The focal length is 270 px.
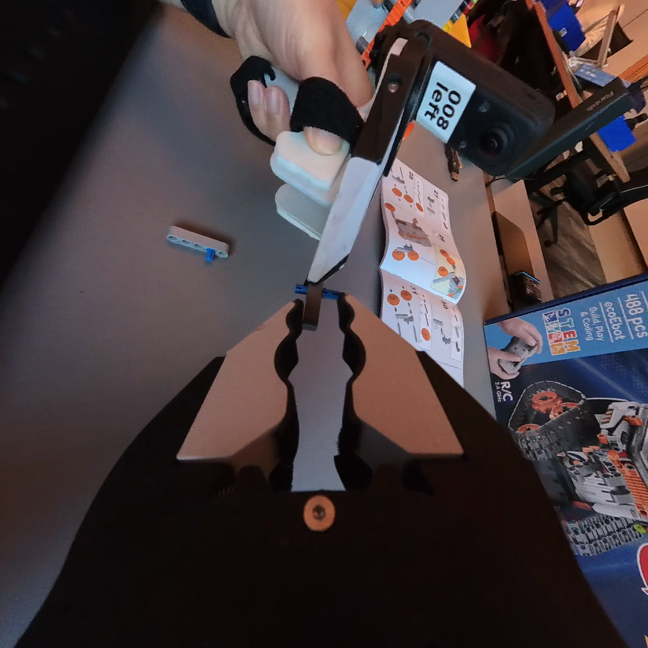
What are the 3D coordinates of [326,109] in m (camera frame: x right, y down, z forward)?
(0.001, -0.104, 0.132)

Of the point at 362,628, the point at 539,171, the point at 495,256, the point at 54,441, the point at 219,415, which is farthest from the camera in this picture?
the point at 539,171

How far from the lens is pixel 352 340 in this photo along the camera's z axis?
0.337ft

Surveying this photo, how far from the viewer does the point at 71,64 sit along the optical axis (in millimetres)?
165

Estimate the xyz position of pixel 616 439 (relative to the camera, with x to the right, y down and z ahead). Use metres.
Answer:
(0.246, 0.097, 0.228)

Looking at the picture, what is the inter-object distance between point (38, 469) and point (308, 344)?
159mm

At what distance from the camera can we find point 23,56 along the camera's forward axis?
0.15 m

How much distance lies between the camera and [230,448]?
0.07 meters

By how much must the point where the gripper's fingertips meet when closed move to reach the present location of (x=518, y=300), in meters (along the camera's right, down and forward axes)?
(0.314, -0.025, 0.284)

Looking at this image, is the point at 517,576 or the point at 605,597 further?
the point at 605,597

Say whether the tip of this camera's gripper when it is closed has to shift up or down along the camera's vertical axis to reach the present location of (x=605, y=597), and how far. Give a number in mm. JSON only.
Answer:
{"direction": "down", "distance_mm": 227}

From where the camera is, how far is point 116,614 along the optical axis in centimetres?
3.9

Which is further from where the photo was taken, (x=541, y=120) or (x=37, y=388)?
(x=541, y=120)

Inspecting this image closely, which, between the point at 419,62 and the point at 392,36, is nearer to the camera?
the point at 419,62

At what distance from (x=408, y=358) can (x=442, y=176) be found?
43.3cm

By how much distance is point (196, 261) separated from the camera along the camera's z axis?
0.621 ft

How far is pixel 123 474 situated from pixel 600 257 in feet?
18.31

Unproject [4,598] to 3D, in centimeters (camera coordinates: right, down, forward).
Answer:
(-13.0, 11.2, 11.1)

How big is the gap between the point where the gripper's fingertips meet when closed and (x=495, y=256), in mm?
408

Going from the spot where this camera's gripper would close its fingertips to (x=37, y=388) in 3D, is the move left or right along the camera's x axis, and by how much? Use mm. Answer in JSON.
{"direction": "left", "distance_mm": 138}

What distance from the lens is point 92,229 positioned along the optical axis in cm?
16.3

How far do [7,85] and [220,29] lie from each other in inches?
4.76

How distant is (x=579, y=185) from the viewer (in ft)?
7.24

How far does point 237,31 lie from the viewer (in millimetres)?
161

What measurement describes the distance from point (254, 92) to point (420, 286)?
23.2cm

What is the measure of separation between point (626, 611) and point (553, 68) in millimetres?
2761

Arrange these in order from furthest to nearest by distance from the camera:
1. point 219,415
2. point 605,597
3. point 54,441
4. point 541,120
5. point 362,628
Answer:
point 605,597, point 541,120, point 54,441, point 219,415, point 362,628
